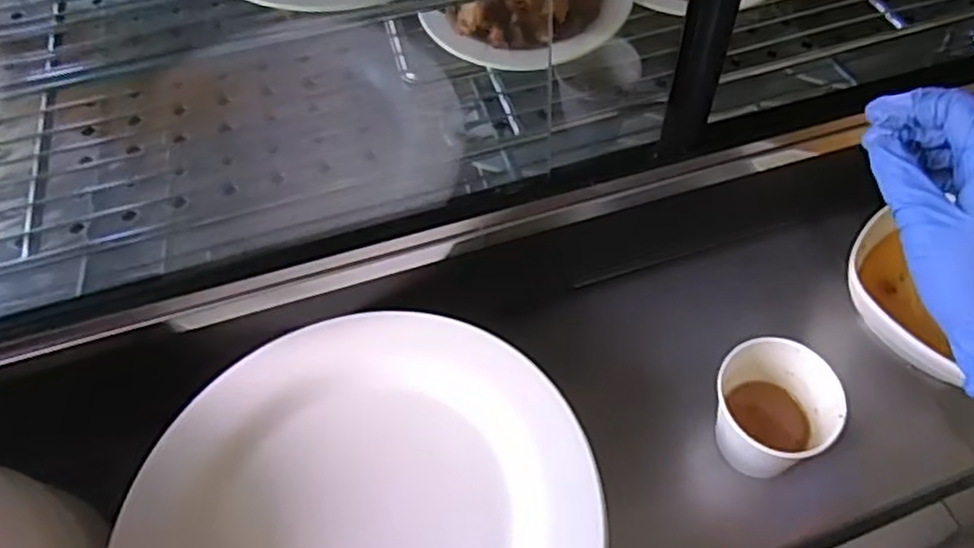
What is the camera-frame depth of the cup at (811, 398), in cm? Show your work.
Opposite edges: (771, 336), (771, 478)
Physical size across the line of sight ≈ 8.8 cm
Size in pixels = 478 - 336 = 142 px
Focal length ≈ 720 px
Distance from the camera = focal length * physical size / size in pixels = 720 * 8.8 / 142 = 44.6 cm
